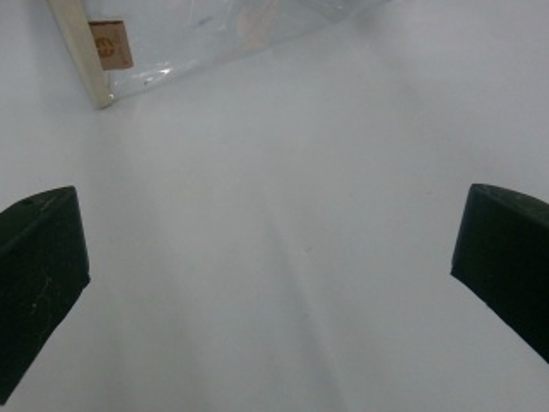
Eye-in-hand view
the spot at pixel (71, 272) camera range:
7.7 cm.
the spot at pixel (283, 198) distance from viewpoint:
21.9 cm.
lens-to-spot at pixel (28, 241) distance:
6.4 cm.
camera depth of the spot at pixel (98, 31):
18.5 cm.
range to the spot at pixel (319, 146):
23.2 cm.
